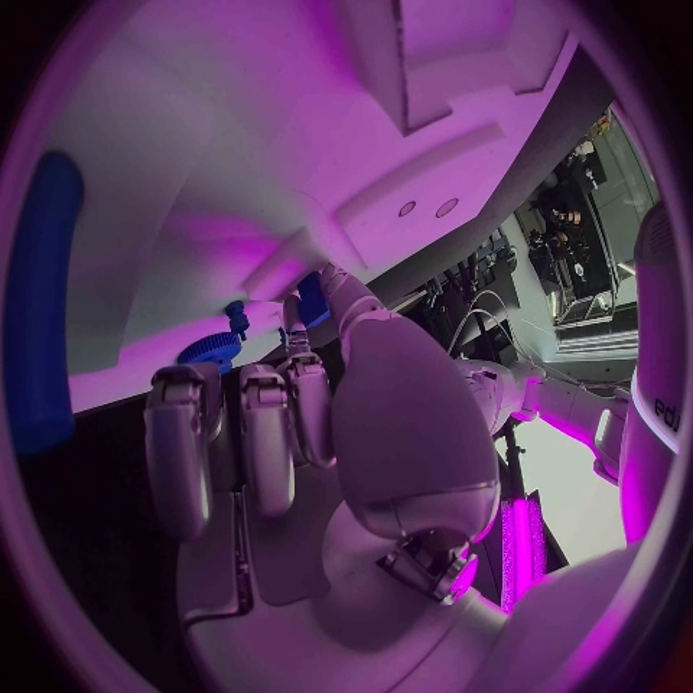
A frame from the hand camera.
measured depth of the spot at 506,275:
103 cm
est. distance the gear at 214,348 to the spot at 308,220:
11 cm
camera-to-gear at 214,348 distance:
14 cm
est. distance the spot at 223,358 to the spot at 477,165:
23 cm
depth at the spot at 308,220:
9 cm
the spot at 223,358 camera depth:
15 cm
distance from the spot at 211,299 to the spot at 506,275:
158 cm
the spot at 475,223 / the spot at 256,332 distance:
35 cm
